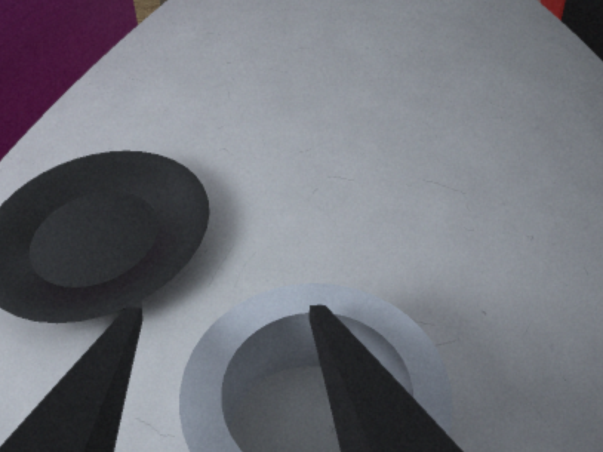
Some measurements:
What depth does the camera see point (x=252, y=349) at?
[a] 36.1 cm
[b] 19.7 cm

b

Which one is farther, camera-wise: point (x=202, y=104) or the plate @ (x=92, y=236)?
[a] point (x=202, y=104)
[b] the plate @ (x=92, y=236)

a

the depth at point (x=371, y=184)?
[a] 95.8 cm
[b] 68.1 cm
[c] 48.3 cm
[d] 34.3 cm

d

Between point (x=501, y=374) and point (x=300, y=11), what's closest to the camera?
[a] point (x=300, y=11)
[b] point (x=501, y=374)

b

Give me the direct distance from the plate @ (x=92, y=236) to point (x=501, y=374).
[a] 68.4 cm
[b] 26.9 cm
[c] 109.2 cm
[d] 42.9 cm

b

Between point (x=17, y=365) and point (x=15, y=394), how far is it, in cm?

2.0 cm

